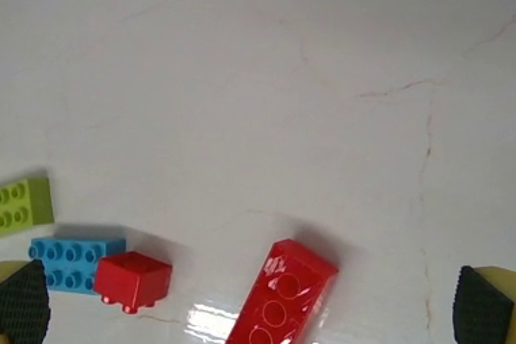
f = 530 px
<question>Which vertical edge of the frame is not the closest one to the green brick at (7,210), left or right?</question>
<answer>Right.</answer>
<question>Coming at the blue brick at (71,260) from the side opposite the gripper: is that from the right or left in the image?</question>
<answer>Left.</answer>
